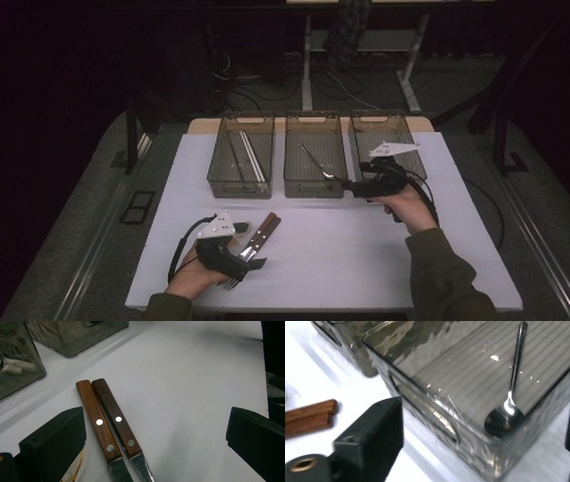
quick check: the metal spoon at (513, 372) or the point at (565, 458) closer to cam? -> The point at (565, 458).
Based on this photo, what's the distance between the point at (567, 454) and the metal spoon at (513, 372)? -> They're about 10.1cm apart.
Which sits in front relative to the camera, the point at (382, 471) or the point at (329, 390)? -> The point at (382, 471).
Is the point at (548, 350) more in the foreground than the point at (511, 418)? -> Nope.
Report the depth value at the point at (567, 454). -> I'd estimate 18.6cm.
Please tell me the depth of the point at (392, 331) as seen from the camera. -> 22.6cm from the camera.
